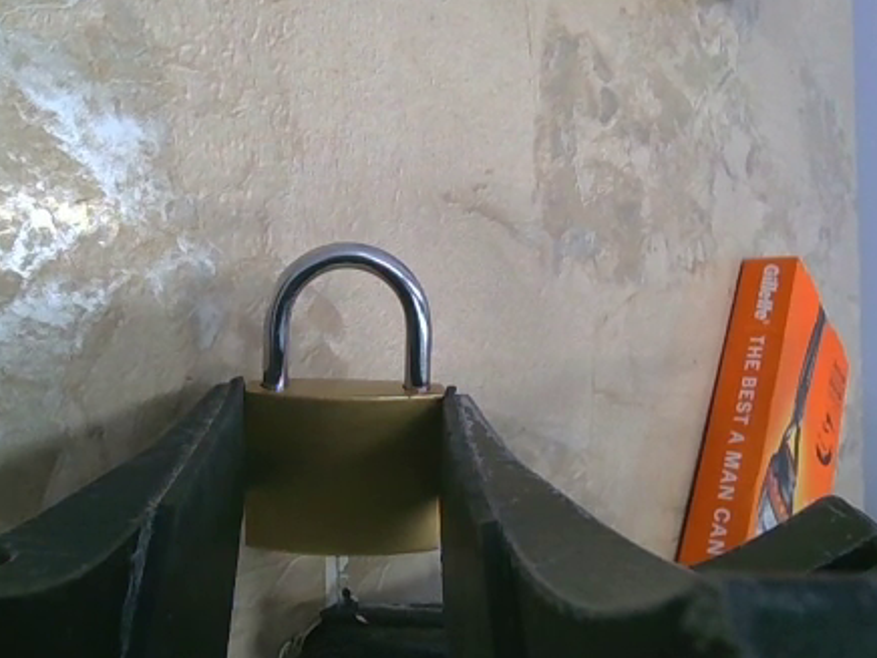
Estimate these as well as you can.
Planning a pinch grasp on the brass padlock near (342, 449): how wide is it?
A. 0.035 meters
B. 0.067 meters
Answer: A
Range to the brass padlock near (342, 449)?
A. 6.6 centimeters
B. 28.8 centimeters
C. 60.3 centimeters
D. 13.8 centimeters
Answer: D
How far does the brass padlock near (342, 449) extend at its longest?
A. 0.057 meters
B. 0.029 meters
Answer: A
